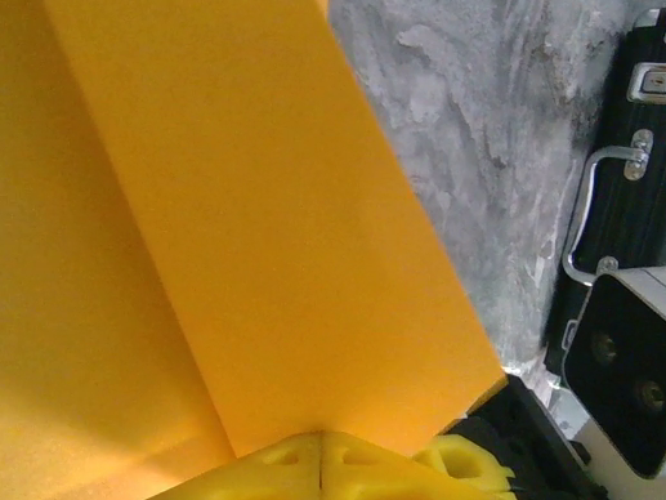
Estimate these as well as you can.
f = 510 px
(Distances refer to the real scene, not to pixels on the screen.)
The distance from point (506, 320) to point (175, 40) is 11.3 inches.
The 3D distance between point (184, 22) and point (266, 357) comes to 2.1 inches.
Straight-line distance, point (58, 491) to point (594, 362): 5.4 inches.
